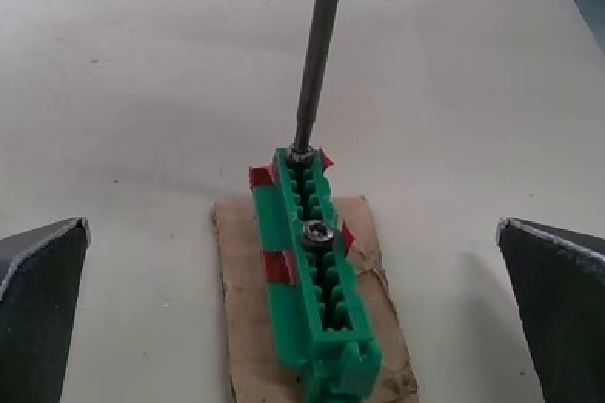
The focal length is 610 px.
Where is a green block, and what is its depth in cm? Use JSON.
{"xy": [325, 337], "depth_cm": 8.6}
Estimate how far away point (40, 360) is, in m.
0.081
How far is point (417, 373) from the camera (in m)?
0.097
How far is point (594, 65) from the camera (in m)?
0.162
